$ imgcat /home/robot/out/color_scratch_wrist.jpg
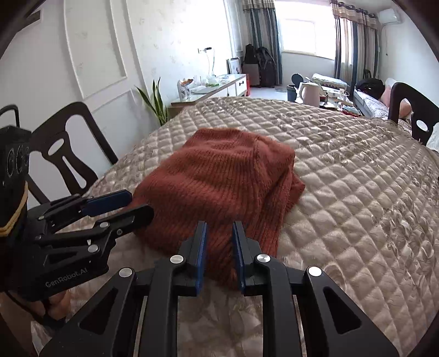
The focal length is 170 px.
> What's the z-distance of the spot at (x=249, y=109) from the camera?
Around 401mm.
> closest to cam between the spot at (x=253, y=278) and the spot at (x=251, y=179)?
The spot at (x=253, y=278).
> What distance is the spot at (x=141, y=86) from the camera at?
Around 1295mm.
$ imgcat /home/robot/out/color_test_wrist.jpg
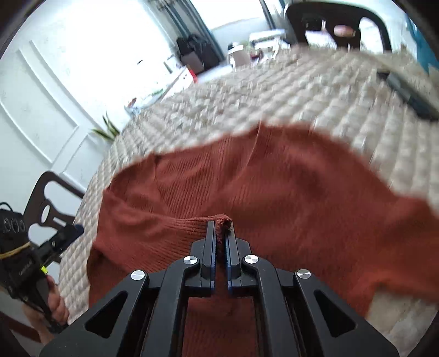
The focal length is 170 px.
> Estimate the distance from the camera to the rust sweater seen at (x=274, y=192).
Around 140mm.
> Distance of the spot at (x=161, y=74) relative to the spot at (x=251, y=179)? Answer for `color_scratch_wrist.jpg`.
Around 1841mm.
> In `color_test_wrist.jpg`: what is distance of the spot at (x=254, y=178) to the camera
Around 158mm.
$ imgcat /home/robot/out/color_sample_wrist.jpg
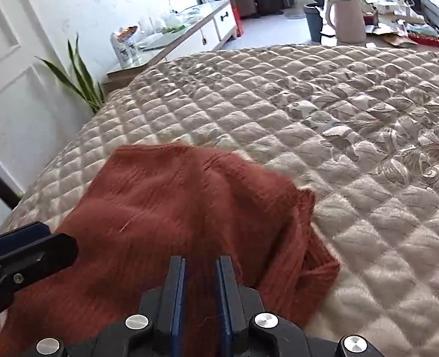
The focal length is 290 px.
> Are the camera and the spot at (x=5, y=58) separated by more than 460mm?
Yep.
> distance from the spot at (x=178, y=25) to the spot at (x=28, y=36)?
Around 1176mm.
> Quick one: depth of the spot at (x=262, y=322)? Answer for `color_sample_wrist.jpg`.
Around 76mm.
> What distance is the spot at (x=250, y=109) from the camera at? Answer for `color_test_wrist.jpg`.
Around 246mm.
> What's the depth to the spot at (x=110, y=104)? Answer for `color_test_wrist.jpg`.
Around 1471mm.
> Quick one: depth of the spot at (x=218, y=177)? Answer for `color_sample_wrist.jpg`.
Around 168mm.
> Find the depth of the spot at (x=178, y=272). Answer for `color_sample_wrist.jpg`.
Around 101mm.
